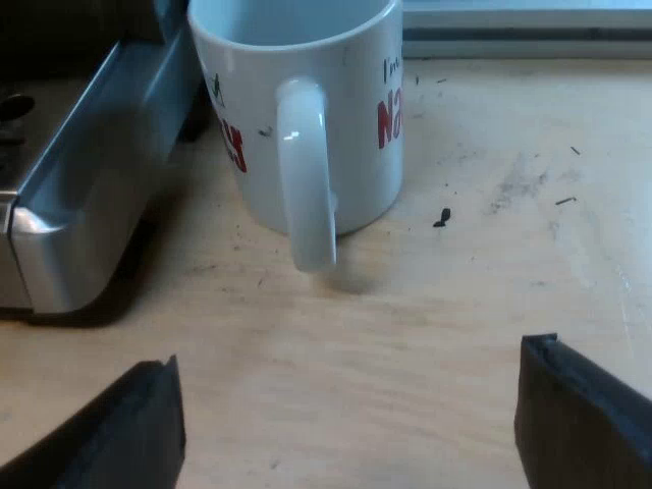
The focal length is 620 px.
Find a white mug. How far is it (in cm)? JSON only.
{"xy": [304, 73], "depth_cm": 21.7}
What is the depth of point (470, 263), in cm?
26.6
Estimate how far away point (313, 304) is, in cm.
25.8
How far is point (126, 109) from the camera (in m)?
0.270
